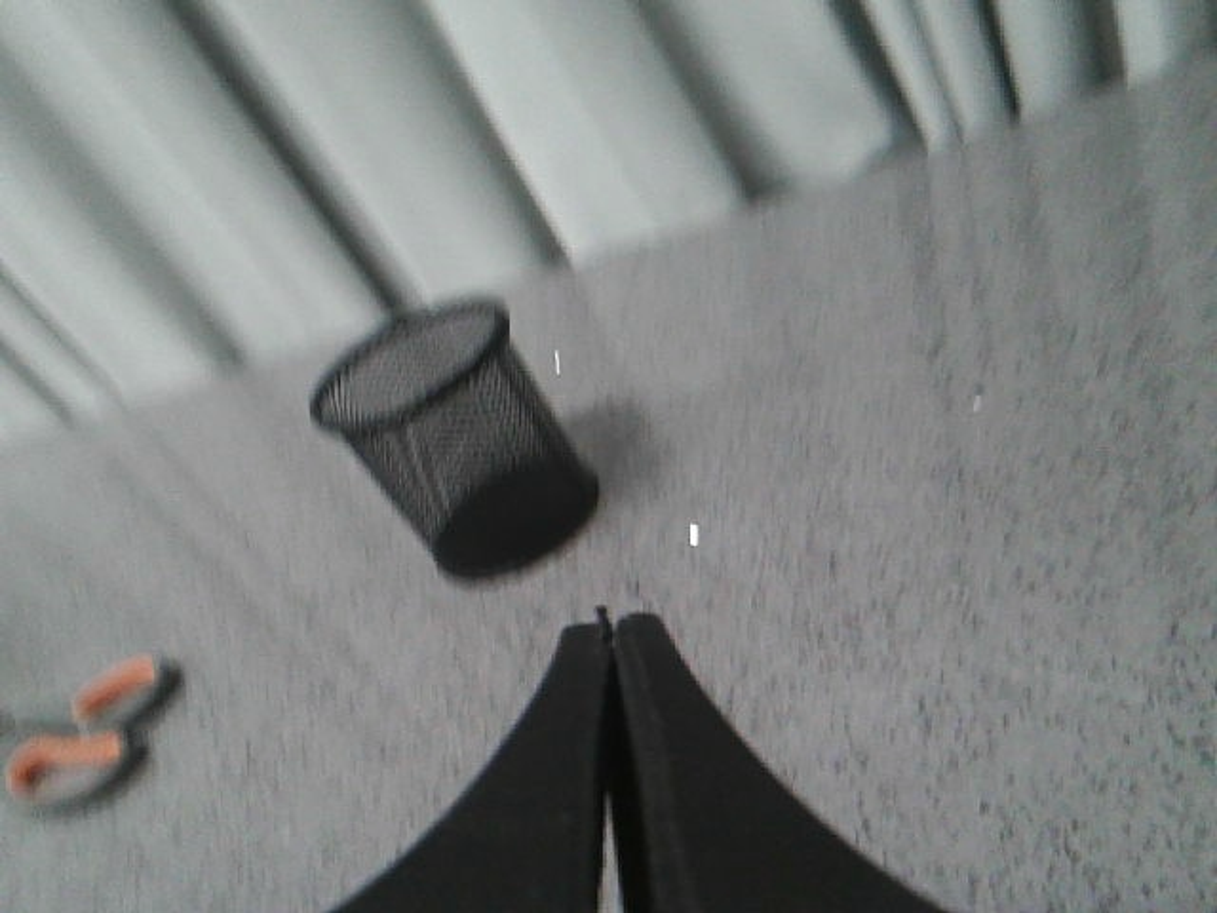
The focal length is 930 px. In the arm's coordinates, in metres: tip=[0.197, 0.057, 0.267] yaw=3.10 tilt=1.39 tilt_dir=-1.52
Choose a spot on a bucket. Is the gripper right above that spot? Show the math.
Bucket: at (453, 463)
Going straight down, the gripper lands: below the picture
Offset right in the picture ≈ -0.104 m
Offset up in the picture ≈ 0.222 m
Picture right, in the arm's axes = (cos(yaw), sin(yaw)) = (cos(3.10), sin(3.10)) = (-0.999, 0.042)
Picture up, in the arm's axes = (-sin(yaw), cos(yaw)) = (-0.042, -0.999)
Move = offset right × picture right + offset up × picture up = -0.104 × (-0.999, 0.042) + 0.222 × (-0.042, -0.999) = (0.095, -0.226) m
Goal = tip + move = (0.197, 0.057) + (0.095, -0.226) = (0.292, -0.169) m
Distance to move = √(0.095² + (-0.226)²) = 0.245 m
Lined up (within 0.02 m)? 0.245 ≥ 0.02, so no
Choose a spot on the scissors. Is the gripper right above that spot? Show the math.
Scissors: at (86, 738)
Going straight down, the gripper lands: below the picture
Offset right in the picture ≈ -0.324 m
Offset up in the picture ≈ 0.210 m
Picture right, in the arm's axes = (cos(yaw), sin(yaw)) = (cos(3.10), sin(3.10)) = (-0.999, 0.042)
Picture up, in the arm's axes = (-sin(yaw), cos(yaw)) = (-0.042, -0.999)
Move = offset right × picture right + offset up × picture up = -0.324 × (-0.999, 0.042) + 0.210 × (-0.042, -0.999) = (0.315, -0.223) m
Goal = tip + move = (0.197, 0.057) + (0.315, -0.223) = (0.512, -0.166) m
Distance to move = √(0.315² + (-0.223)²) = 0.386 m
Lined up (within 0.02 m)? 0.386 ≥ 0.02, so no
